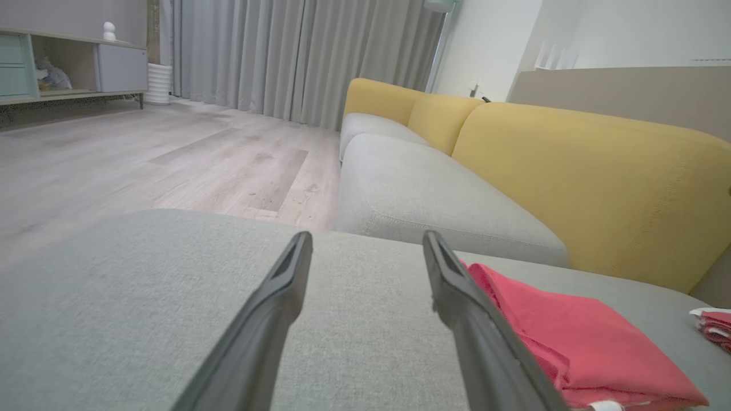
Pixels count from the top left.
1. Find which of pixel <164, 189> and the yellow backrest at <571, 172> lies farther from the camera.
Pixel <164, 189>.
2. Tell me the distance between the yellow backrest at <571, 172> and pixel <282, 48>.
~328.9 cm.
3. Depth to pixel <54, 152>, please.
~122.3 cm.
